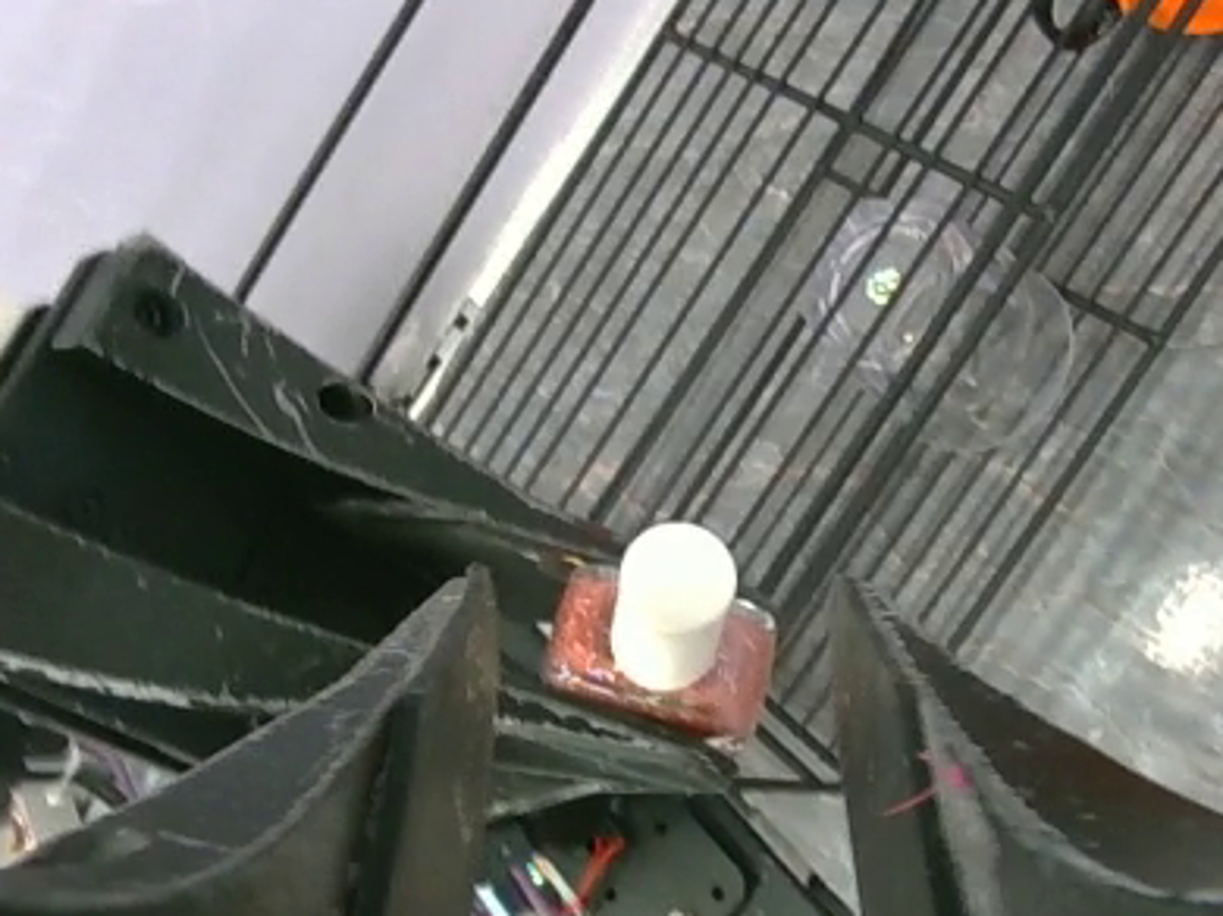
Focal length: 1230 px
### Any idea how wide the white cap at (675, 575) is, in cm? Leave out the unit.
1.7

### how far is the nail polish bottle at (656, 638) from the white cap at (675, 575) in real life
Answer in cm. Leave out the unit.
1.0

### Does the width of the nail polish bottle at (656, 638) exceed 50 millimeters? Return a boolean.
False

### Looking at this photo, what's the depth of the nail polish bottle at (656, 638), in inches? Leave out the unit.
7.1

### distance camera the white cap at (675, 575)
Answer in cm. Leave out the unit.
17.7

